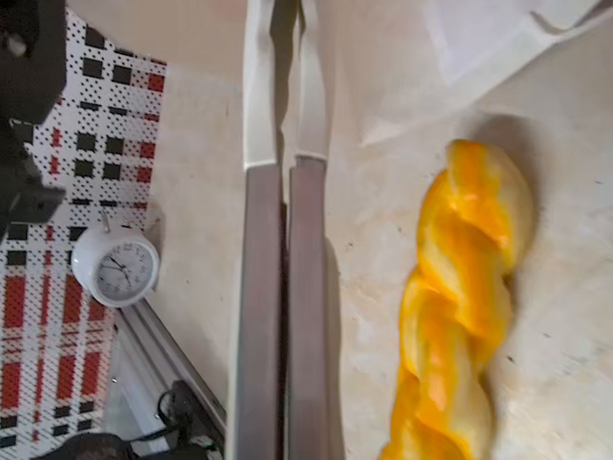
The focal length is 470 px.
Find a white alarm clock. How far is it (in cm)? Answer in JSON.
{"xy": [117, 265], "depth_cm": 51.0}
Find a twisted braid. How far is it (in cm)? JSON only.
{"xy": [452, 349], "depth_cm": 20.5}
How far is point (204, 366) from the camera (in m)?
0.448
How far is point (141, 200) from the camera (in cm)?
62.6
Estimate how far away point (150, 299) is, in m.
0.558
